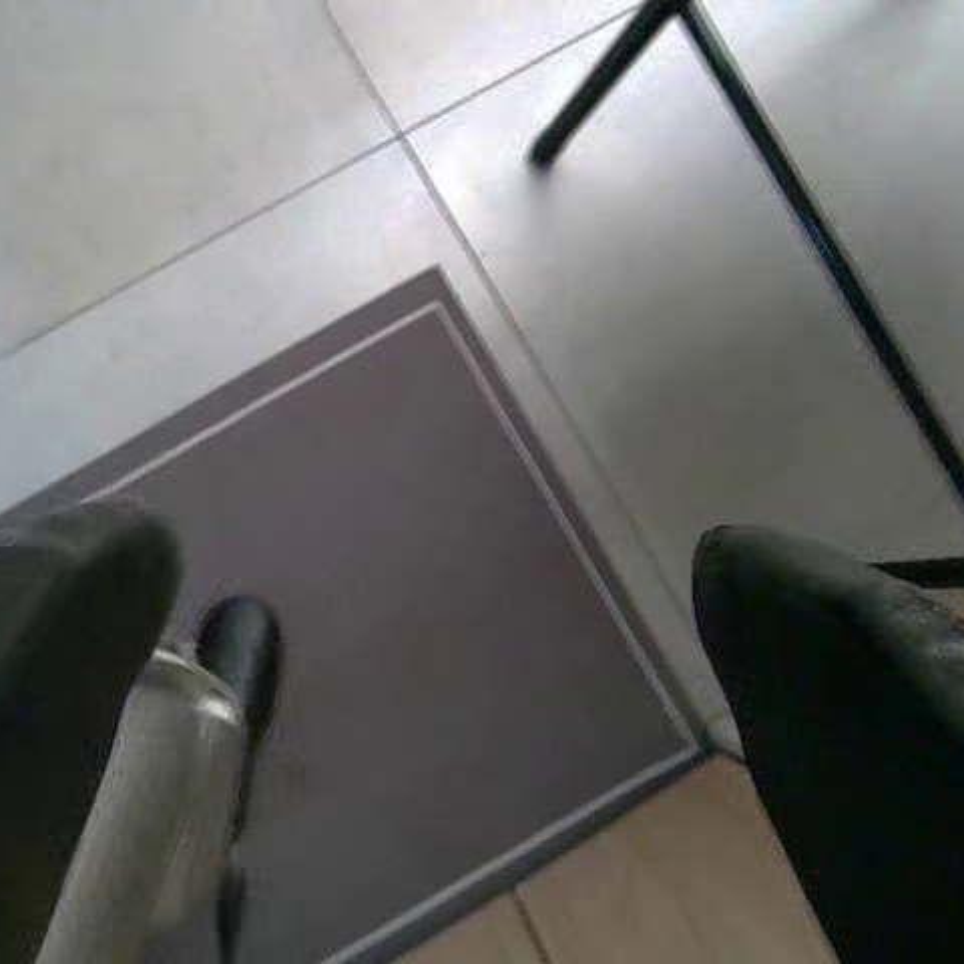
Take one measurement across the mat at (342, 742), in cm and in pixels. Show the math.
Actual size ≈ 46.8 cm
Edge pixels: (160, 422), (447, 925)
Apparent size = √((447 - 160)² + (925 - 422)²) = 579 px
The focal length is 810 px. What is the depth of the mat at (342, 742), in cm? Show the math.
Distance from the camera = focal length · actual size / apparent size = 810 · 46.8 / 579 = 65.5 cm
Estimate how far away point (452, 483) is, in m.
0.670
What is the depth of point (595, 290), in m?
0.694
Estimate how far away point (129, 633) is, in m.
0.086
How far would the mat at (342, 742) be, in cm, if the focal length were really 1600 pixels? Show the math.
Distance from the camera = focal length · actual size / apparent size = 1600 · 46.8 / 579 = 129.3 cm
